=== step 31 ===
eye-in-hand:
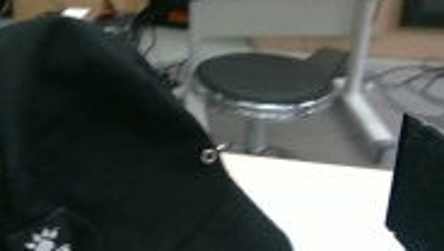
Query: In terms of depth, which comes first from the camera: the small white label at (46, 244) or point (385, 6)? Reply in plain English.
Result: Depth-wise, of the small white label at (46, 244) and point (385, 6), the nearer is the small white label at (46, 244).
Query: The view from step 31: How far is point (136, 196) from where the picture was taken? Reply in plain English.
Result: The distance between the lens and point (136, 196) is 28.4 centimeters.
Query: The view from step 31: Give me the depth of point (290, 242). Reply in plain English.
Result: The camera is separated from point (290, 242) by 34.4 centimeters.
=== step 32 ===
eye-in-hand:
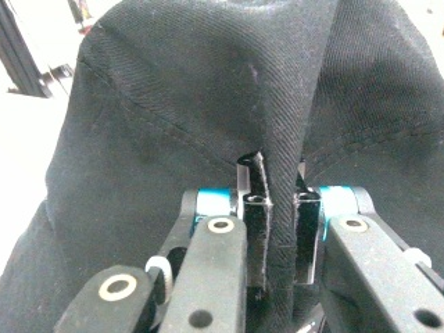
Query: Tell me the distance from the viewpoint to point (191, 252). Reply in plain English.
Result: The camera is separated from point (191, 252) by 6.6 centimeters.
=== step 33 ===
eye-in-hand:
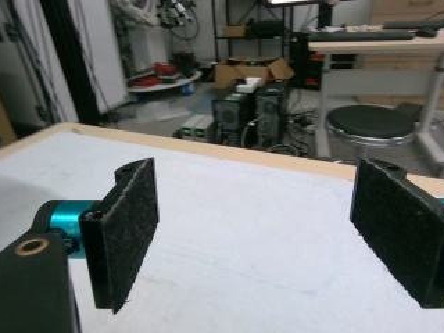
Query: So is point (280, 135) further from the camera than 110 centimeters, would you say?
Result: Yes.
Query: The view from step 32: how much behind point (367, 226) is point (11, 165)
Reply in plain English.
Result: The camera's distance to point (11, 165) is greater than its distance to point (367, 226) by 25.2 centimeters.
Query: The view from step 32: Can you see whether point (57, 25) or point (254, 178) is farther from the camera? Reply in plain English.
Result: Of the two, point (57, 25) and point (254, 178), the farther is point (57, 25).
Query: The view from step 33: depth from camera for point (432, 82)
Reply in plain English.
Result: In camera coordinates, point (432, 82) has a depth of 161.9 centimeters.
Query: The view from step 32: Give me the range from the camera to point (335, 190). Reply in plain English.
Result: The camera depth at point (335, 190) is 9.1 centimeters.
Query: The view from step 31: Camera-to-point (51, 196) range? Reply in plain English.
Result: Point (51, 196) has a depth from the camera of 25.5 centimeters.
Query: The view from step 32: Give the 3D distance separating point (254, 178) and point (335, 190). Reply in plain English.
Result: The distance from point (254, 178) to point (335, 190) is 2.5 centimeters.
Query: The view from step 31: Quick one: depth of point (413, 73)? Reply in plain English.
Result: The distance from the camera to point (413, 73) is 251.7 centimeters.
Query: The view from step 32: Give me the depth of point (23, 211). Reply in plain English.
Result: Relative to the camera, point (23, 211) sits at a depth of 27.1 centimeters.
